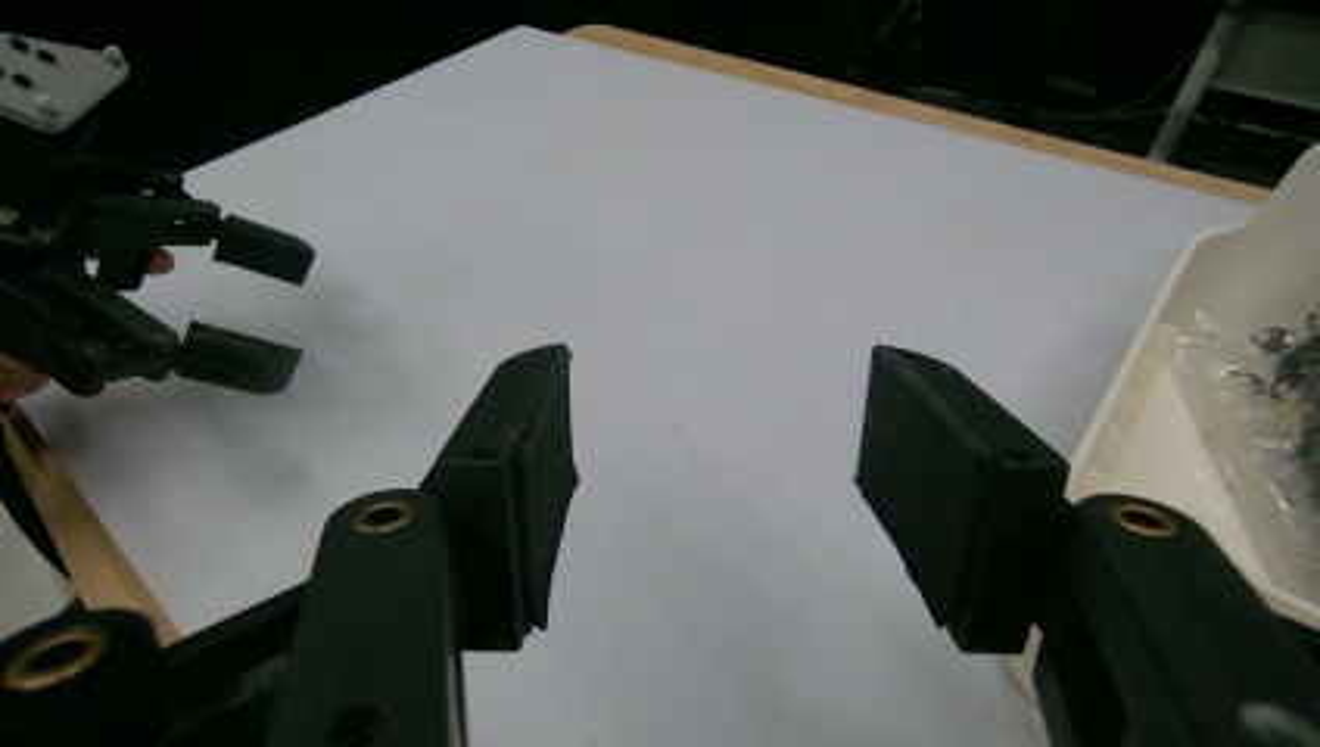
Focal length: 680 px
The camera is 23.0 centimeters above the table.
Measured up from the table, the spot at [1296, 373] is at 2.8 centimeters.
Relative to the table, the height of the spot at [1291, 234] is 5.6 centimeters.
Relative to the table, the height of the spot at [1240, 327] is 1.7 centimeters.
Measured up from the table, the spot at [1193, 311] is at 2.1 centimeters.
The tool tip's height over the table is 14.4 centimeters.
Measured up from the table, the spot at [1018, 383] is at 0.0 centimeters.
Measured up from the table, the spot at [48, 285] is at 9.8 centimeters.
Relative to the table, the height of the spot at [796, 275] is 0.0 centimeters.
